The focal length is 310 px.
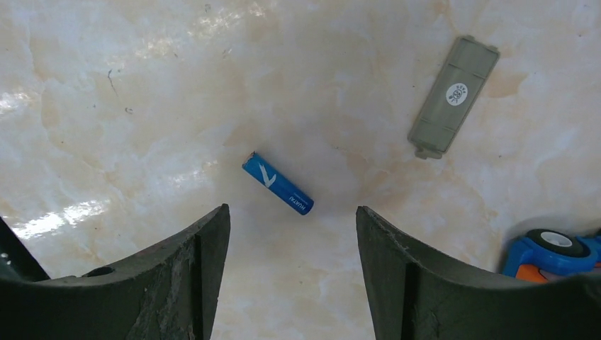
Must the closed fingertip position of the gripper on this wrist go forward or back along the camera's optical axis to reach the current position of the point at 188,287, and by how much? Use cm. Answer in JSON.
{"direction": "back", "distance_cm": 5.7}

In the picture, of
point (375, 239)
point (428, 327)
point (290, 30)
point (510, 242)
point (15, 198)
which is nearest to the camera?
point (428, 327)

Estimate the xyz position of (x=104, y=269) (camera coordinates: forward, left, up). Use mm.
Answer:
(79, 51, -25)

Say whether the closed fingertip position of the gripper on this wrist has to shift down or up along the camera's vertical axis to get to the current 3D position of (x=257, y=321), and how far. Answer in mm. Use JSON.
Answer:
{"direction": "down", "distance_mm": 81}

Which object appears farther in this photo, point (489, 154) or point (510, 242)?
point (510, 242)

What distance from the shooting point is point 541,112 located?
16.2 centimetres

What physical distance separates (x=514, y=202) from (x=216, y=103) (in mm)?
181

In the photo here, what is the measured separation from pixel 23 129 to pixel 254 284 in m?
0.149

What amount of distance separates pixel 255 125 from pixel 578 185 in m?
0.193

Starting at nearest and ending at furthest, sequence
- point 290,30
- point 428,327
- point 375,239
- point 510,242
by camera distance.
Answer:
1. point 428,327
2. point 375,239
3. point 290,30
4. point 510,242

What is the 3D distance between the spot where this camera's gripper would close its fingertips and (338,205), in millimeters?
37

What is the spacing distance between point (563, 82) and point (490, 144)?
0.149 ft

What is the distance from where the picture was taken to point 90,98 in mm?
146

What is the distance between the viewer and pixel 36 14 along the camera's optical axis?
0.430ft

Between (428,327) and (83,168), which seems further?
(83,168)

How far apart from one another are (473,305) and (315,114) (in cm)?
11.8

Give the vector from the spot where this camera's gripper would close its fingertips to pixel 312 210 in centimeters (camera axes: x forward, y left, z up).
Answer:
(2.7, -1.1, -0.2)

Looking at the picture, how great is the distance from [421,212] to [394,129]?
5.6cm

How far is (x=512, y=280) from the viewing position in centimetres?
6.9

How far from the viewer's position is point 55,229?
17.1 cm

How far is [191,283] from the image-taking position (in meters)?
0.096

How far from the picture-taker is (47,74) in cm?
14.0

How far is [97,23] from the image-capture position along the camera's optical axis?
0.134 metres

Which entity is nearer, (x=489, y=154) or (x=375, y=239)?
(x=375, y=239)

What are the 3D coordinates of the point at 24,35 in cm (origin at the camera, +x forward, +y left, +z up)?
(13.4, 12.2, 6.0)

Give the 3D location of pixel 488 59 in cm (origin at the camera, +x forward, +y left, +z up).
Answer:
(14.9, -9.2, 5.5)

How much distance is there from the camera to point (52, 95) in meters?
0.144
